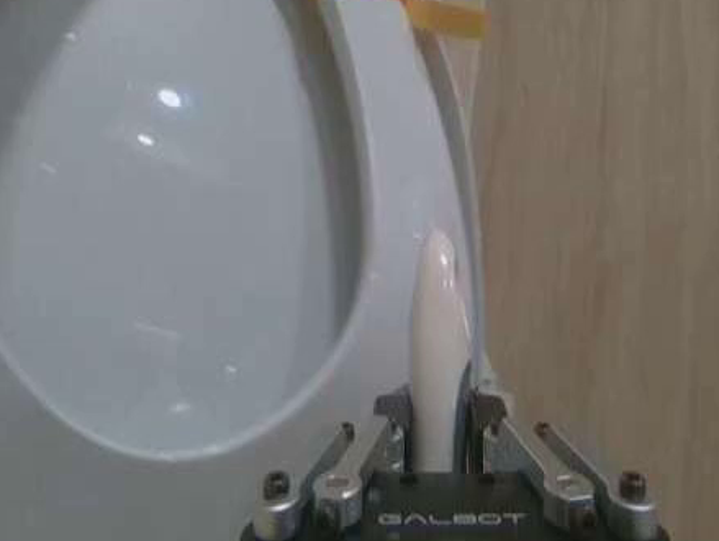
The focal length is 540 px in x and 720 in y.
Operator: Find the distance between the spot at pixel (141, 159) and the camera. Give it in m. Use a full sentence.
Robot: The estimated depth of the spot at pixel (141, 159) from the camera is 0.323 m.
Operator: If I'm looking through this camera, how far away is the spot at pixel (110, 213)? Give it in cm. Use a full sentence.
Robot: The distance from the camera to the spot at pixel (110, 213) is 30.7 cm.
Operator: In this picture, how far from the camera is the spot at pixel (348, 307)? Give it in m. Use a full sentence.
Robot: From the viewpoint of this photo, the spot at pixel (348, 307) is 0.351 m away.
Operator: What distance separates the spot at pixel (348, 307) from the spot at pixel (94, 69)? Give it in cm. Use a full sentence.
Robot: Measured in 3D, the distance from the spot at pixel (348, 307) to the spot at pixel (94, 69) is 18.2 cm.
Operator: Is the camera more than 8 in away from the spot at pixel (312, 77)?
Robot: yes
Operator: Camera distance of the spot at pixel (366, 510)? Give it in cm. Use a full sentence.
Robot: The spot at pixel (366, 510) has a depth from the camera of 11.4 cm.
